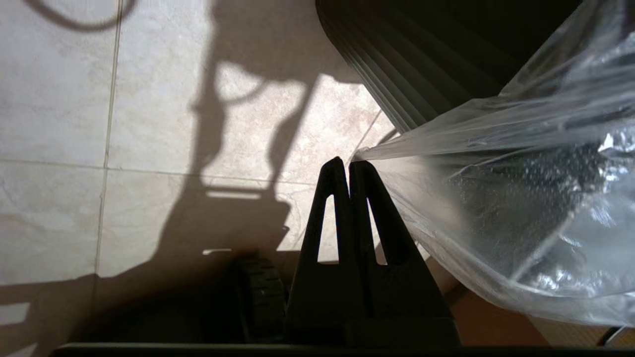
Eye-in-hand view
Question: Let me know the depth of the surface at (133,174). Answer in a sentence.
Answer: In camera coordinates, the surface at (133,174) has a depth of 36.6 centimeters.

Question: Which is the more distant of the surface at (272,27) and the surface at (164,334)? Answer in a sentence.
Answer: Checking the surface at (272,27) against the surface at (164,334), the farther from the camera turns out to be the surface at (164,334).

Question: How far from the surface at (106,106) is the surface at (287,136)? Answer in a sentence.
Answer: The surface at (106,106) lies at a distance from the surface at (287,136) of about 19.4 centimeters.

